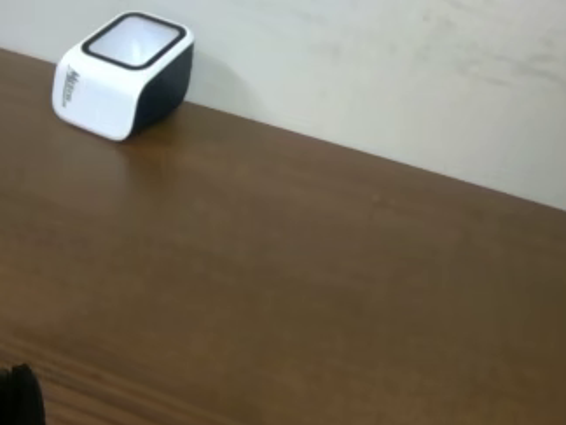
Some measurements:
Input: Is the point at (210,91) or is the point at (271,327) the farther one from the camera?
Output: The point at (210,91) is more distant.
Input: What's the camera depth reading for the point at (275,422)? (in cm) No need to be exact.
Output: Estimated at 30 cm.
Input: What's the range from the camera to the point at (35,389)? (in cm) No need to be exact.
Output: 10 cm or so.
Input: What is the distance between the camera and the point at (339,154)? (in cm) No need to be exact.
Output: 61 cm or so.
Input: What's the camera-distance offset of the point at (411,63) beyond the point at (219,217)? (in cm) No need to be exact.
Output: That's about 11 cm.
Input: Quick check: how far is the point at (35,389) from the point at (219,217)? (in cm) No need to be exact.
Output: I get 36 cm.
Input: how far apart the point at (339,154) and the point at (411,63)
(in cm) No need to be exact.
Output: Best guess: 12 cm.
